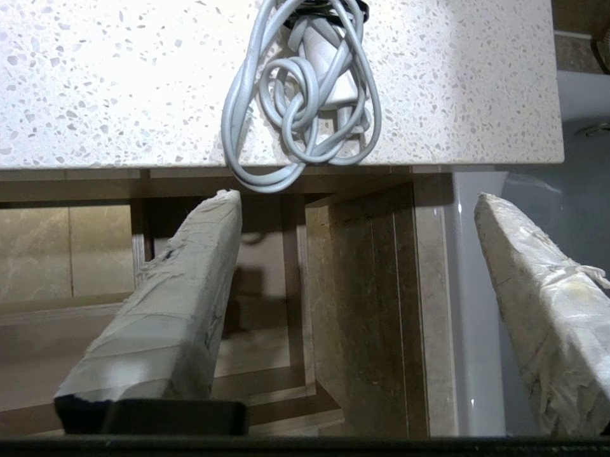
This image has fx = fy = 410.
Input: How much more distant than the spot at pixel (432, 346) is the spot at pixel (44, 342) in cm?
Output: 15.6 centimetres
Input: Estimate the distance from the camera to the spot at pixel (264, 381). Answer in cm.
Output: 79.6 centimetres
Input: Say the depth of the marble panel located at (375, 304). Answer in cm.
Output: 71.3 centimetres
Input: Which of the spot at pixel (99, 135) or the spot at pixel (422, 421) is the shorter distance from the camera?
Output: the spot at pixel (99, 135)
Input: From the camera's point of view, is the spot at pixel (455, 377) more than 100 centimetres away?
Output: no
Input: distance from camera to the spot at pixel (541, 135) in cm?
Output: 31.4 centimetres
